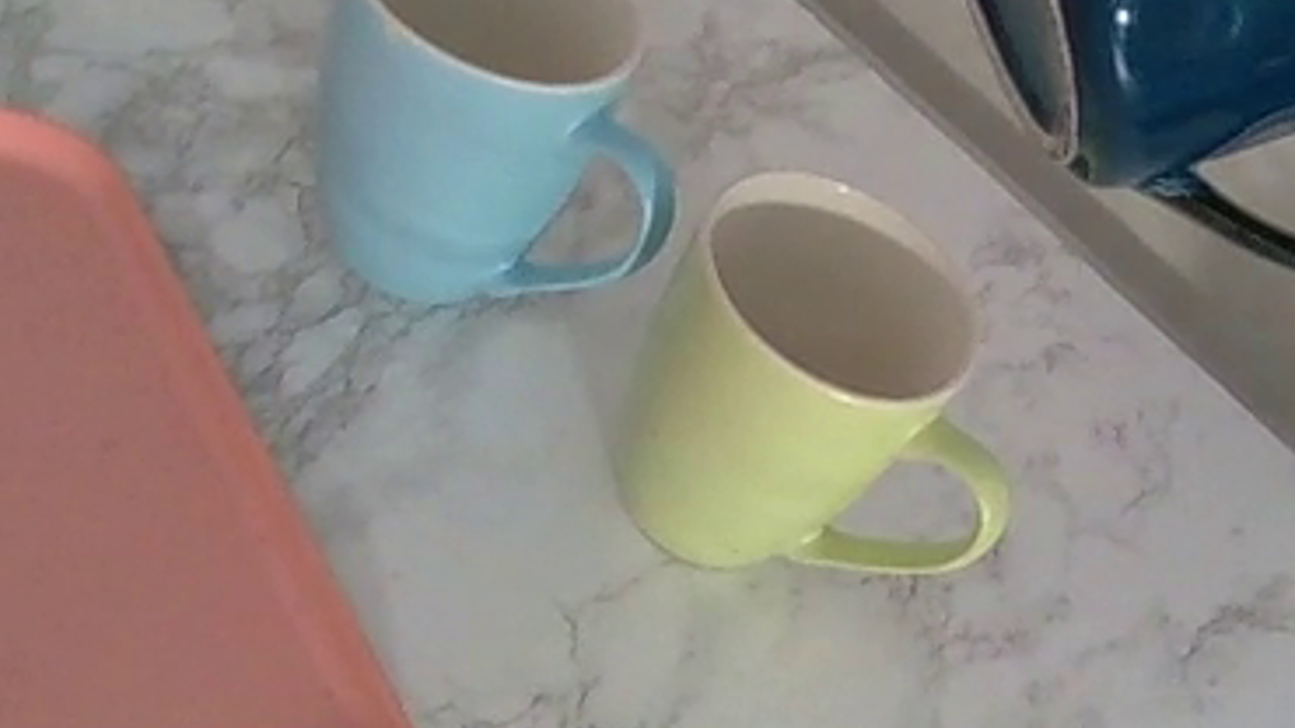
Query: If you cut the photo vertically between the pale yellow-green mug at <771, 390> and the light blue mug at <460, 89>, would the light blue mug at <460, 89> be on the right-hand piece?
Result: no
Query: Does a tool sliding straight from the light blue mug at <460, 89> to the pale yellow-green mug at <771, 390> move toward the image's right edge?
Result: yes
Query: Taking the top-left corner as the origin, which would have the maximum y pixel coordinate, the light blue mug at <460, 89> or the pale yellow-green mug at <771, 390>?
Result: the pale yellow-green mug
Query: If the screen darkens row by row starting at the top, which of the pale yellow-green mug at <771, 390> or the light blue mug at <460, 89> goes dark first?
Result: the light blue mug
